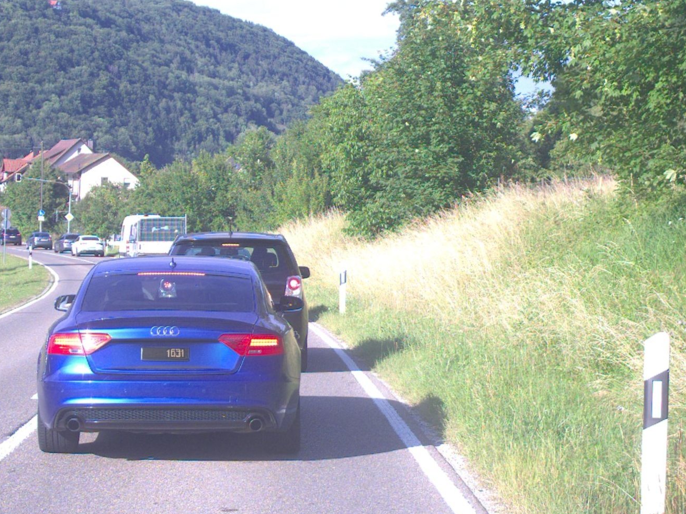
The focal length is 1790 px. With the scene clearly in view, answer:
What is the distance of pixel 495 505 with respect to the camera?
34.7 ft

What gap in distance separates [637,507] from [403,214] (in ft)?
177

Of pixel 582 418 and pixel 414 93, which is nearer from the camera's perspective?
pixel 582 418

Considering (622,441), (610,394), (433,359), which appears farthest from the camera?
(433,359)

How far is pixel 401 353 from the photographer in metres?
22.1

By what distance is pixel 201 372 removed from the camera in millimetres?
11543

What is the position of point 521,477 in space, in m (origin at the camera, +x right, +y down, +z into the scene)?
(1.06, 1.30, 10.66)

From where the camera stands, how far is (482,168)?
5660 centimetres

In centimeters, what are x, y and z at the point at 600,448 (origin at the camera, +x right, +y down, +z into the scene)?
(167, 123, 1166)

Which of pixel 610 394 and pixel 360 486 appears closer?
pixel 360 486

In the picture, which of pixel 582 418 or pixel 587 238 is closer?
pixel 582 418

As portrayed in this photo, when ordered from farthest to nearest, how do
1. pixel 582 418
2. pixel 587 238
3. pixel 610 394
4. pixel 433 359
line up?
pixel 587 238 > pixel 433 359 > pixel 610 394 > pixel 582 418

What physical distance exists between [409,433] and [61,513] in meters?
4.65

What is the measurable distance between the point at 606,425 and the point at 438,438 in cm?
145

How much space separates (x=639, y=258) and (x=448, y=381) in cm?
884

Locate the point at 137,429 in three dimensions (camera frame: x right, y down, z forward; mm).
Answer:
(-1312, 1094, 11454)

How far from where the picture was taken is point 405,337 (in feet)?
81.8

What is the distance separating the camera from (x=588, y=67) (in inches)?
1069

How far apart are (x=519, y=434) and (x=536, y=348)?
6.69 m

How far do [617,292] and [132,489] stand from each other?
12304 mm

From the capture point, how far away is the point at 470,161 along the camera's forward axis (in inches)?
2184

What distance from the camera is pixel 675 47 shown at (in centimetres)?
2359

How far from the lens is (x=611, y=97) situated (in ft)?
91.1
